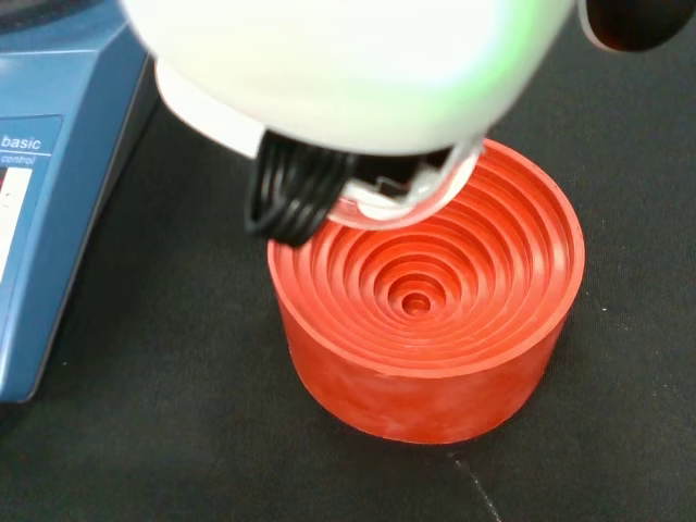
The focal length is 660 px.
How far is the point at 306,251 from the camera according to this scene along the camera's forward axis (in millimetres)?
208

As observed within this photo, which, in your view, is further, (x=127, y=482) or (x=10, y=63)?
(x=10, y=63)

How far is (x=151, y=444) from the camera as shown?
21.5 cm

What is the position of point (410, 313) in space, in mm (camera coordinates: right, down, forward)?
(21, 18, 228)

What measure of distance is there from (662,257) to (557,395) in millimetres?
73

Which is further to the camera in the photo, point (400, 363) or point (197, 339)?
point (197, 339)

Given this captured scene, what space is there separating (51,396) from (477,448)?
14.2 cm

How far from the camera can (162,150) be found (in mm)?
292

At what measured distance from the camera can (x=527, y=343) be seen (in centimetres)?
17.9

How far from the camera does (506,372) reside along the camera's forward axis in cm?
18.2

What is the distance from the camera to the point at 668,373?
222mm

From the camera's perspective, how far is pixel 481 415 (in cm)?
20.1

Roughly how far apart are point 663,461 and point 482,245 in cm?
8.6

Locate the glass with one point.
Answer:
[405, 196]

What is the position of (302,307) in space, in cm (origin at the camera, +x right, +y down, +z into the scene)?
(-1.4, 1.3, 19.3)

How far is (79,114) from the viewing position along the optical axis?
22.7cm

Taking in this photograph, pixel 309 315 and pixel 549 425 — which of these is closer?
pixel 309 315

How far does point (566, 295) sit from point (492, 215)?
0.04m
